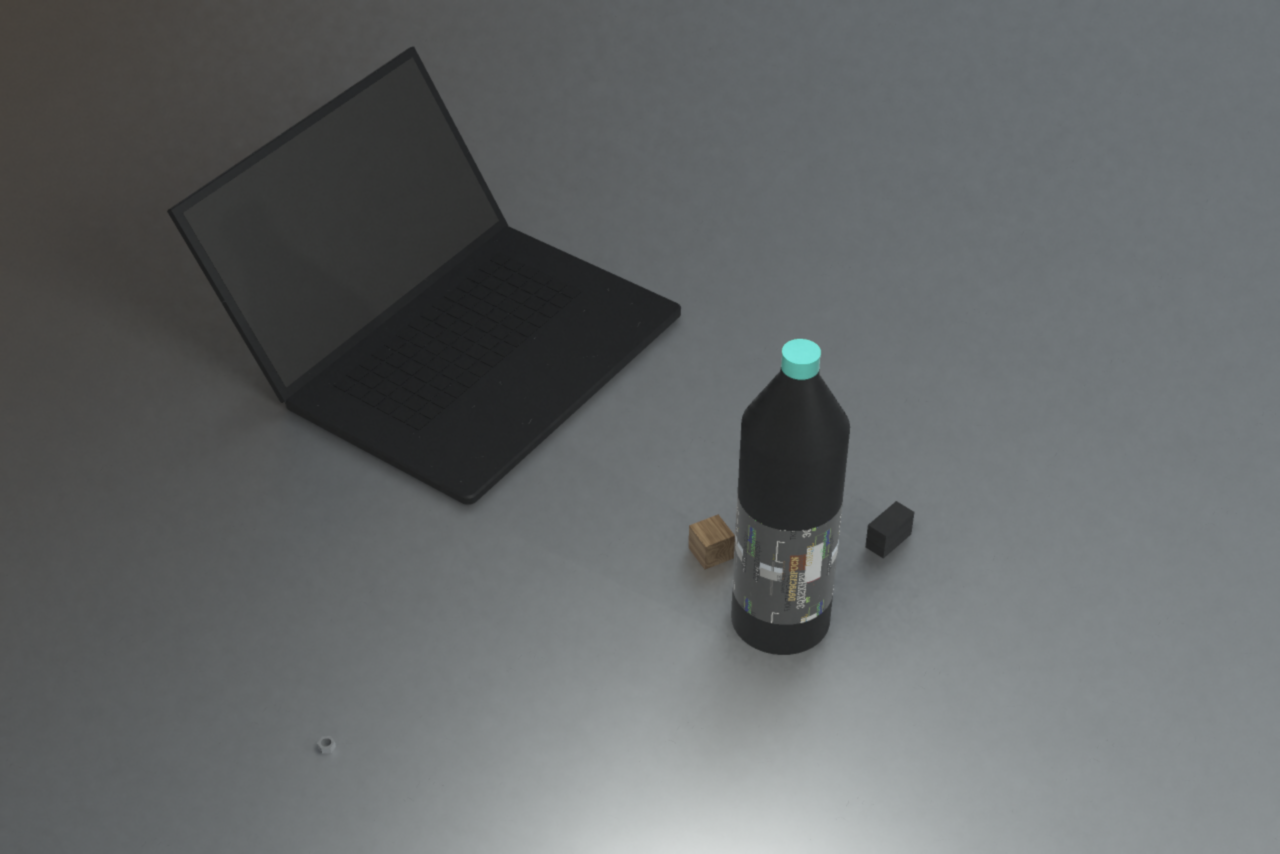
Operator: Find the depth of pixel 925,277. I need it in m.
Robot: 2.11
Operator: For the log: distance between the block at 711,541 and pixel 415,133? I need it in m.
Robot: 0.59
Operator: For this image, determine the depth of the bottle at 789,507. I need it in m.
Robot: 1.60
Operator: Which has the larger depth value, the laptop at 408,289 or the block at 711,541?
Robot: laptop
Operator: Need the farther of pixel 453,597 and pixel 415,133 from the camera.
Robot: pixel 415,133
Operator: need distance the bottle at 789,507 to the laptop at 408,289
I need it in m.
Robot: 0.62
